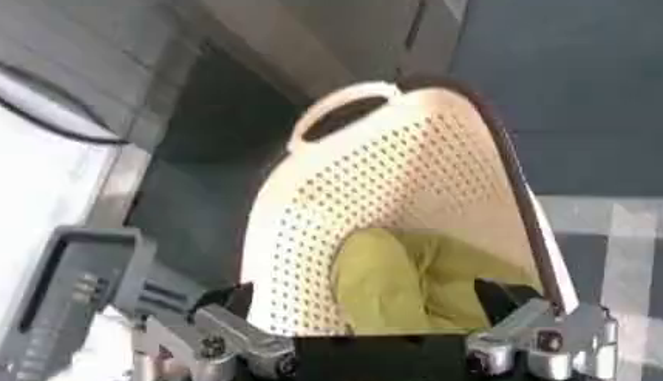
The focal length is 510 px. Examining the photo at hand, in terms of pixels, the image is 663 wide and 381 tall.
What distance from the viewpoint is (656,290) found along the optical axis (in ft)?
1.47

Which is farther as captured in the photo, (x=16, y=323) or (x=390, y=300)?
(x=16, y=323)

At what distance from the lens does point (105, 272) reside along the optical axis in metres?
0.80

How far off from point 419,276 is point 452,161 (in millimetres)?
134

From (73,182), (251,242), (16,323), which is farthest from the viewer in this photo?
(73,182)

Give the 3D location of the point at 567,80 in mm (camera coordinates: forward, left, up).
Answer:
(586, -278, 129)

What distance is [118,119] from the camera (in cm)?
89.9

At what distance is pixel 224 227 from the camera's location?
883 millimetres

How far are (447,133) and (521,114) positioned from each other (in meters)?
0.18

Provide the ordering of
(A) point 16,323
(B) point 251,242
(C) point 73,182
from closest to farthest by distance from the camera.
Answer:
(B) point 251,242 < (A) point 16,323 < (C) point 73,182

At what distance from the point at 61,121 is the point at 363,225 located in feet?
2.17

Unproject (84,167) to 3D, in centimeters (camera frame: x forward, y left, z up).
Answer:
(97.2, 46.6, 4.4)

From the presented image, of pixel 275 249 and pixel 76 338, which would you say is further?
pixel 76 338

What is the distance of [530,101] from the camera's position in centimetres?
60.7

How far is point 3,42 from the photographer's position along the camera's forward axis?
700 millimetres

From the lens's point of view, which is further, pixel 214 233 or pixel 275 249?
pixel 214 233

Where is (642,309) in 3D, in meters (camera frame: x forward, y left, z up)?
(0.448, -0.277, -0.106)

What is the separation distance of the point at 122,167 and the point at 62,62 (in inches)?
15.48

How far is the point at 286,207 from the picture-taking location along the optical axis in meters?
0.54

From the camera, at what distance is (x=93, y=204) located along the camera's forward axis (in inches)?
39.77

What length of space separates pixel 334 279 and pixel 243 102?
0.25 m

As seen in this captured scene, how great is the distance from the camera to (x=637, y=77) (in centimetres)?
53.4

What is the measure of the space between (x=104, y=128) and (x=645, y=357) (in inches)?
37.42
